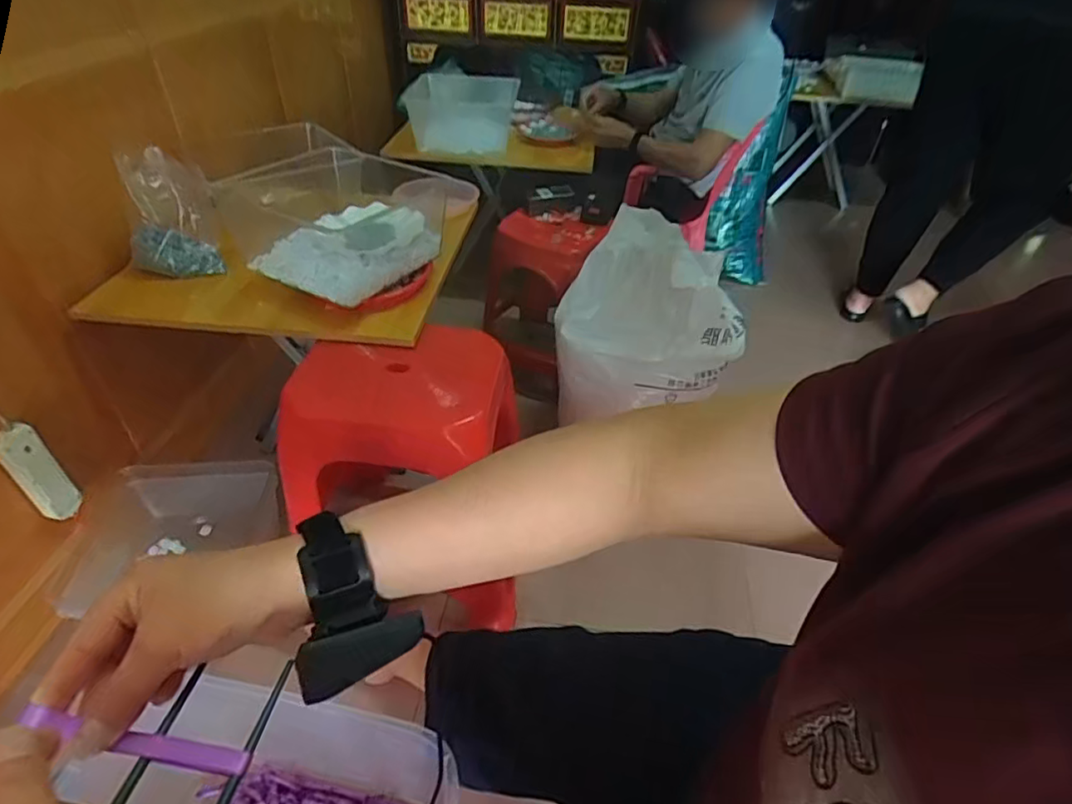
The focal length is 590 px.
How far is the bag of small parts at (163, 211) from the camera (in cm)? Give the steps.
Endpoints: (153, 144), (175, 278)
Actual size ≈ 25.3 cm
Size in the image = sqrt((175 - 153)^2 + (278 - 144)^2) = 136 px
Depth = focal length * actual size / size in the image = 590 * 25.3 / 136 = 109.8 cm
